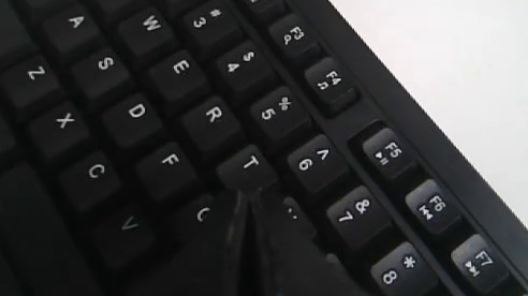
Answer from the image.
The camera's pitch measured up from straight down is 18 deg.
